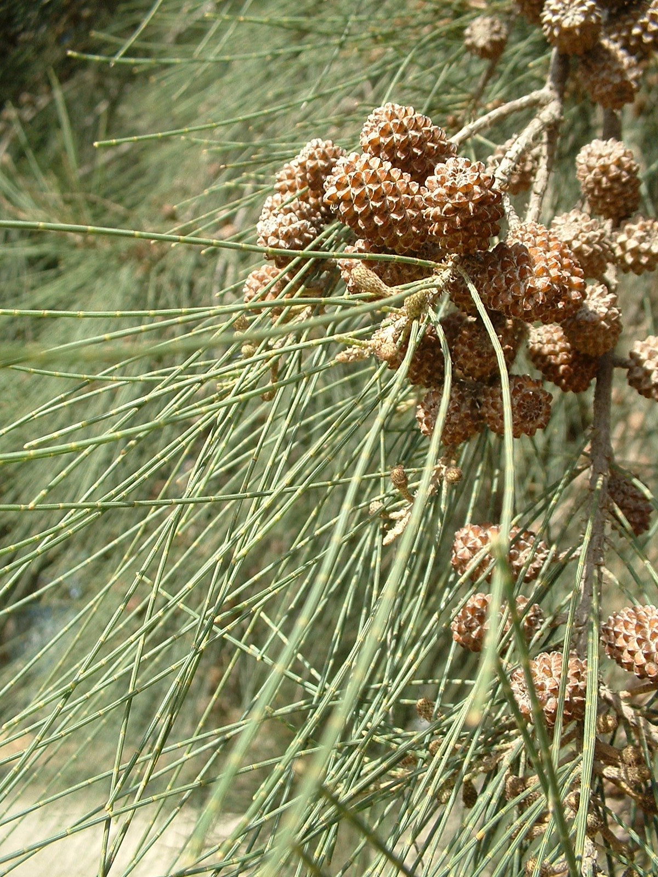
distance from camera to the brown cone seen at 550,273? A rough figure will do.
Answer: approx. 18 cm
